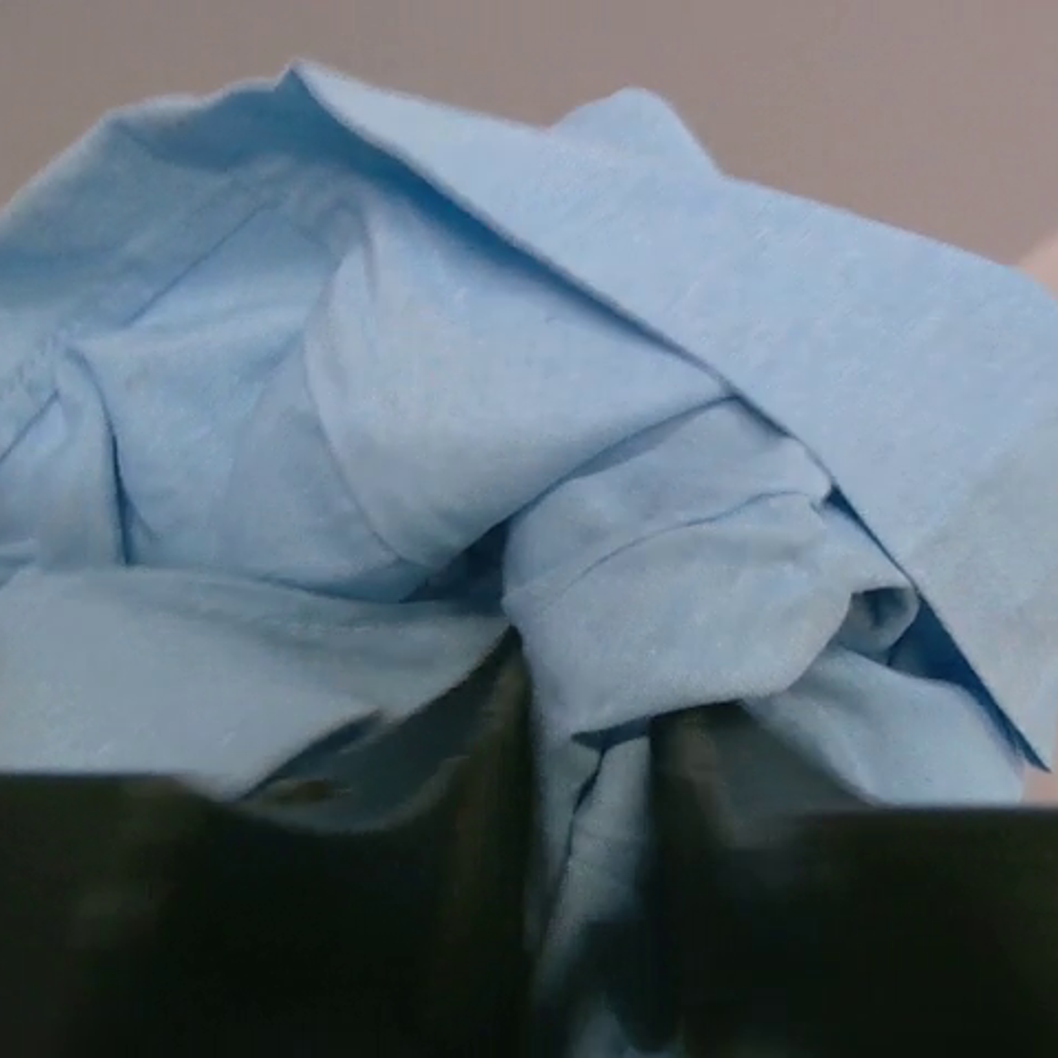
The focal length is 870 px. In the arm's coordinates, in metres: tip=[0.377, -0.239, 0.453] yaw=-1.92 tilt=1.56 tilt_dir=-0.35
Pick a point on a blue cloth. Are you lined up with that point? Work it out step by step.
Blue cloth: pixel (340, 375)
Where the gripper would land if lowered straight down: (608, 637)
Offset right in the image: about -0.057 m
Offset up in the image: about 0.016 m
Image right, in the arm's axes = (cos(yaw), sin(yaw)) = (cos(-1.92), sin(-1.92)) = (-0.342, -0.940)
Image up, in the arm's axes = (-sin(yaw), cos(yaw)) = (0.940, -0.342)
Move = offset right * image right + offset up * image up = -0.057 * (-0.342, -0.940) + 0.016 * (0.940, -0.342) = (0.035, 0.048) m
New position = tip + move = (0.377, -0.239) + (0.035, 0.048) = (0.412, -0.191) m
Distance to move = sqrt(0.035^2 + 0.048^2) = 0.059 m
Lined up (within 0.02 m)? 0.059 >= 0.02, so no
